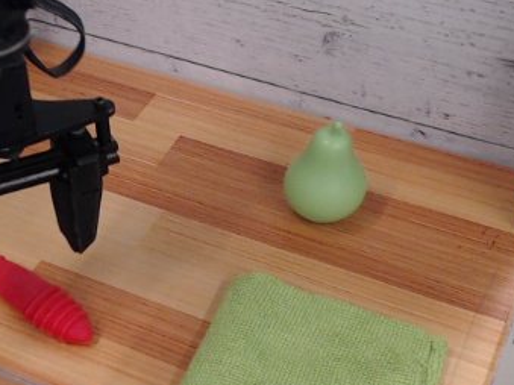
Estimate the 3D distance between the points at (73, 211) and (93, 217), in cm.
0.9
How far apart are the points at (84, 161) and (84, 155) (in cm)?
0.3
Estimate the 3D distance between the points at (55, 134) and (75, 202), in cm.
3.4
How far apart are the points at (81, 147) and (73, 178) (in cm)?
1.4
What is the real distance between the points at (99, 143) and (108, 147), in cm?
0.5
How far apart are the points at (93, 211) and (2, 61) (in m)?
0.090
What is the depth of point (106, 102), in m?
0.398
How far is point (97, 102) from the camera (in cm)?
39.8
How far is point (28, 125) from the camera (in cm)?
37.4
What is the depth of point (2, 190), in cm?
39.5
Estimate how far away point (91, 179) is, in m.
0.398
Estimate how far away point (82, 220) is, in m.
0.410
